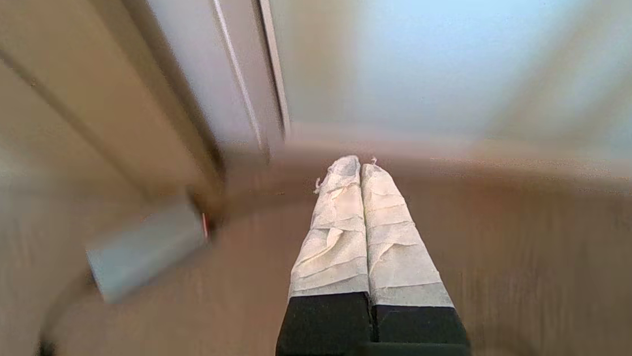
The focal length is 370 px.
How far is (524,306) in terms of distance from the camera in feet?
2.217

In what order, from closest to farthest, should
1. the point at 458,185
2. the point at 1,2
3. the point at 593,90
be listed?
1. the point at 1,2
2. the point at 593,90
3. the point at 458,185

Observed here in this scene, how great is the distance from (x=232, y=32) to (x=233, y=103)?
153mm

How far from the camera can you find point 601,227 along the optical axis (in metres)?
0.739

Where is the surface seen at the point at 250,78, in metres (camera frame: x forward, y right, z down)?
(0.615, -0.108, -0.164)

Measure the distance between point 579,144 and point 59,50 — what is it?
2.792 ft

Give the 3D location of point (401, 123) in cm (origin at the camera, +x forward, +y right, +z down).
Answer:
(71.5, 16.6, -10.6)

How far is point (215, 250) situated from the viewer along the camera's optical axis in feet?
2.452

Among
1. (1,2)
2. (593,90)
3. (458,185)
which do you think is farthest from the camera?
(458,185)

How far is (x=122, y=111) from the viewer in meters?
0.523

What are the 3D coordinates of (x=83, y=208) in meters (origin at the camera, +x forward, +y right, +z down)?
(0.802, -0.504, 0.067)

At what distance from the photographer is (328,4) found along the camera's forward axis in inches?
19.79

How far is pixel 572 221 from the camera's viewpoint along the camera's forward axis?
74.6 centimetres

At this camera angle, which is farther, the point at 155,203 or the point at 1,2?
the point at 155,203

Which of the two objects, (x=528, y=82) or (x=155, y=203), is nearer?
(x=528, y=82)

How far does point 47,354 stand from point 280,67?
664mm

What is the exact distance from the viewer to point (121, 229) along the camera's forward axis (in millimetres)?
777

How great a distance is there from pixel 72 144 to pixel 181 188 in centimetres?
19.8

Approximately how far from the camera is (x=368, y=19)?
1.687 ft

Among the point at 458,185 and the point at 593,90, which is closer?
the point at 593,90

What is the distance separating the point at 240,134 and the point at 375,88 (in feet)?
0.929

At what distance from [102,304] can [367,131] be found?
62.0 centimetres

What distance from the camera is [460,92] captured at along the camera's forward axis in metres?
0.620
